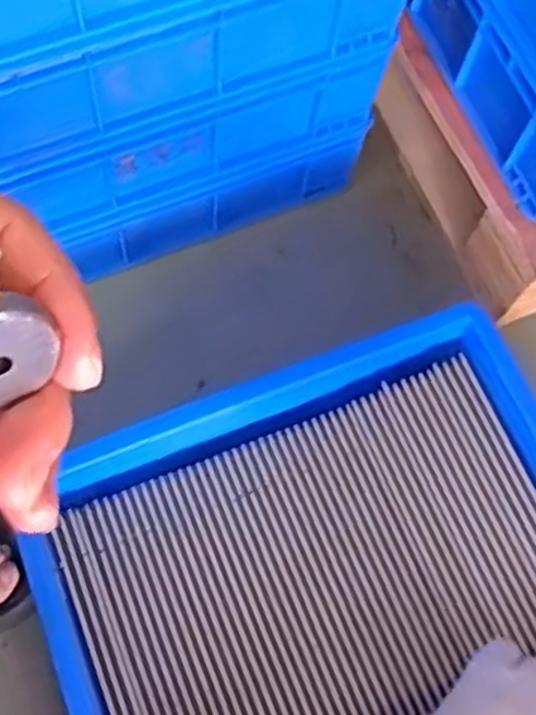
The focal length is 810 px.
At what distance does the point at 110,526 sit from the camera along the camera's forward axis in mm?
624

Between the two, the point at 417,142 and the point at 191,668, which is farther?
the point at 417,142

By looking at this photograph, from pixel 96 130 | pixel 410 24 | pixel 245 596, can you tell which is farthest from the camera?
pixel 410 24

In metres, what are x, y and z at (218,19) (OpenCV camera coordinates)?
(-0.034, -0.220, 0.525)

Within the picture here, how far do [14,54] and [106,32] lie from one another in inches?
2.28

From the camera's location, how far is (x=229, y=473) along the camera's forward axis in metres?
0.652

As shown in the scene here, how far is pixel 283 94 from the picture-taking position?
0.633m

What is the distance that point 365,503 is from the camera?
0.666m

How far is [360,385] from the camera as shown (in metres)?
0.682

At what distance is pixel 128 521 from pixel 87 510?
0.033m

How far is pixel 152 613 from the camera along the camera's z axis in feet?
2.029

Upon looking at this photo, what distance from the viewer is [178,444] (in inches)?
25.03

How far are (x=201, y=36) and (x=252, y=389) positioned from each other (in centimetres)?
25.8

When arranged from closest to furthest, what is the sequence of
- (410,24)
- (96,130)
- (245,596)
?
(96,130)
(245,596)
(410,24)

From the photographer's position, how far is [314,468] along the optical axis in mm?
662

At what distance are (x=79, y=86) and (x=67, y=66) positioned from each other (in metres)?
0.024

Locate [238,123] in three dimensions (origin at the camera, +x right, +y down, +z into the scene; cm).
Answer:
(-2.6, -18.8, 64.5)

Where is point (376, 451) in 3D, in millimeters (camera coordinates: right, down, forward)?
(86, 77, 670)

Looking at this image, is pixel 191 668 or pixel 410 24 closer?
pixel 191 668

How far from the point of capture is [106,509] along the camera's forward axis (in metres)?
0.626

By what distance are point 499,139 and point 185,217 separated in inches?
11.00

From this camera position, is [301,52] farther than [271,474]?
No

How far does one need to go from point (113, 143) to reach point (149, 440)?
226 mm
